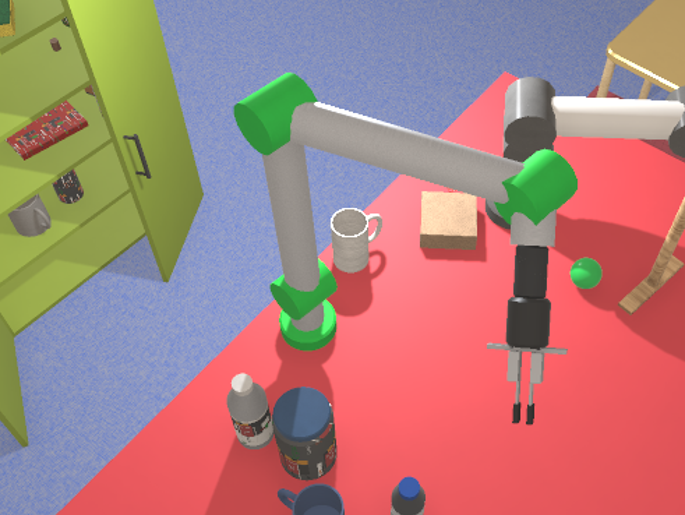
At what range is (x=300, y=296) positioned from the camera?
1344mm

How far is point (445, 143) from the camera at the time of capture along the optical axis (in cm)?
105.4

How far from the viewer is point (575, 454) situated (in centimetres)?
132.7

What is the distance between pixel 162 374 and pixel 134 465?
955 millimetres

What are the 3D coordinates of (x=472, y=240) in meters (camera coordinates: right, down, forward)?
(0.239, -0.031, 1.552)

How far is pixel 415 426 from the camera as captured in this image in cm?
136.8

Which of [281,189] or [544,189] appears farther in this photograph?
[281,189]

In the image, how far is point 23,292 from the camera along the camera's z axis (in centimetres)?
245.0

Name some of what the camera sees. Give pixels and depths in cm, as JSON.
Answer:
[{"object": "mug", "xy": [352, 247], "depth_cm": 149.3}, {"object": "bottle", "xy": [250, 412], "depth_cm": 125.9}, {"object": "box", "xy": [448, 221], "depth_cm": 156.4}, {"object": "ball", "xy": [586, 272], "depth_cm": 147.2}]

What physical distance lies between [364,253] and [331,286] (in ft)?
0.561

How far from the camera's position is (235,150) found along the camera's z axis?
9.083 feet

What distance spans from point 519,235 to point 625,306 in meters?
0.528

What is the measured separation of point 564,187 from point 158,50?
55.12 inches

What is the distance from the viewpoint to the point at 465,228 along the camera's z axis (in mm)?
1553

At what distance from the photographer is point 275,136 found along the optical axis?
105.1 centimetres

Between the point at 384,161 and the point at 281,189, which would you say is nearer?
the point at 384,161

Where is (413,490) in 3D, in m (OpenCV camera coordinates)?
(0.099, 0.325, 1.173)
